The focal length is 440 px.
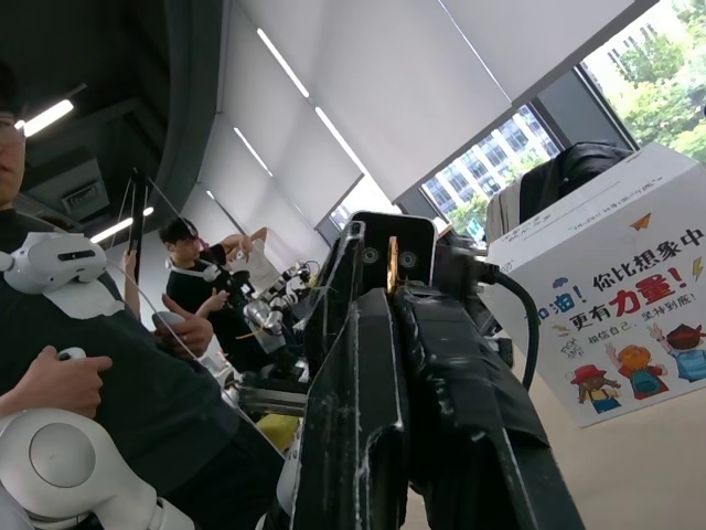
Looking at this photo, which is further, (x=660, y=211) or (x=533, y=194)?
(x=533, y=194)

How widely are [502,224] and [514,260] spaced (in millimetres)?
767

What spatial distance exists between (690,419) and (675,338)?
0.174 feet

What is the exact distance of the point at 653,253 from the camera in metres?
0.28

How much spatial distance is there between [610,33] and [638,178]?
1.40 m

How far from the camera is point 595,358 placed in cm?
32.1

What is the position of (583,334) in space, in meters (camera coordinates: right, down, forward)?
(0.176, 0.050, 0.320)

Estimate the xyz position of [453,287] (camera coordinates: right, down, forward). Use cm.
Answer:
(4.9, 1.0, 19.6)

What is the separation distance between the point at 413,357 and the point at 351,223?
12.8 cm

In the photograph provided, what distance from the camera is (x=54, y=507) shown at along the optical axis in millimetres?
276

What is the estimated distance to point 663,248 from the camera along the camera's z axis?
0.914 ft

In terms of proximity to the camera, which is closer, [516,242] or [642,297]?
[642,297]

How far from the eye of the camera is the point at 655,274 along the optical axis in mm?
285

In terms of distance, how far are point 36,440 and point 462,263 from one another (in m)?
0.30

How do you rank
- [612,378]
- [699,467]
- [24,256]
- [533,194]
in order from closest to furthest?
[699,467]
[612,378]
[24,256]
[533,194]

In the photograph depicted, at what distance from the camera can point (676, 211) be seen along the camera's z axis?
26.9 cm

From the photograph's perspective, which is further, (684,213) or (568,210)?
(568,210)

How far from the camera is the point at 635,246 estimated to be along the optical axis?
286 mm

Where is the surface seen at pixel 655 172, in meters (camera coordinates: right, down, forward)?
(0.213, -0.064, 0.293)

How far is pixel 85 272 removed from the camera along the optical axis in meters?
0.69

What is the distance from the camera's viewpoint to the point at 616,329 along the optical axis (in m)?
0.31

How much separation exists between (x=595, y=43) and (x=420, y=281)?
1.62 metres

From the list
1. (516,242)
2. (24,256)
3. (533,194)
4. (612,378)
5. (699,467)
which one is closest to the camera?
(699,467)
